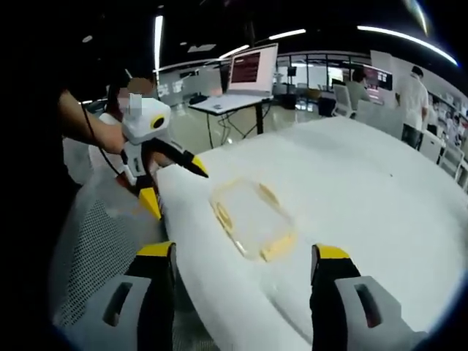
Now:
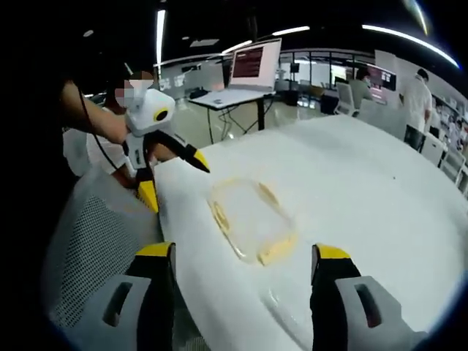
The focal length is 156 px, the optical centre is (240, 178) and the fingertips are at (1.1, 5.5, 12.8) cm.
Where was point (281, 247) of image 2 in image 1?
[281, 244]
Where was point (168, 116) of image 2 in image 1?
[165, 123]
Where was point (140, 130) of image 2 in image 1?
[137, 138]
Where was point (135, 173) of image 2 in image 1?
[135, 181]
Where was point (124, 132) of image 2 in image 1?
[121, 141]
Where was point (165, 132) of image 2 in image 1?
[162, 140]
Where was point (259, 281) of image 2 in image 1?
[262, 276]
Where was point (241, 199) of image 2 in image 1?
[242, 200]
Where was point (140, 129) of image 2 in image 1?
[137, 137]
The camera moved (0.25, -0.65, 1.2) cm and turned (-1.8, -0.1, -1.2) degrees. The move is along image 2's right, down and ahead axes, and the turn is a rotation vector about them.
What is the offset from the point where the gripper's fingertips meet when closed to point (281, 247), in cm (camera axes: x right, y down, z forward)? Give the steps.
In image 1: (281, 244)
Lens distortion: small
Without the rotation = (281, 244) rotated by (1.8, 0.1, 1.2) degrees = (279, 239)
Parallax in y = 239 − 247 = -8 px, too small to triangulate
Estimated depth ≈ 21.7 cm
Right of the camera ≈ 6.4 cm
Down from the camera ≈ 10.7 cm
From the fingertips = (right, down, depth) − fingertips = (6.4, 10.7, 21.7) − (1.1, 5.5, 12.8) = (5.3, 5.2, 8.9) cm
Between the fingers? no
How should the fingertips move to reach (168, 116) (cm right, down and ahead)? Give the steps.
In image 1: (165, 123)
Lens distortion: too large to triangulate
Estimated depth ≈ 22.0 cm
Right of the camera ≈ -11.7 cm
Down from the camera ≈ -10.0 cm
From the fingertips = (right, down, depth) − fingertips = (-11.7, -10.0, 22.0) − (1.1, 5.5, 12.8) = (-12.8, -15.5, 9.2) cm
Between the fingers? no
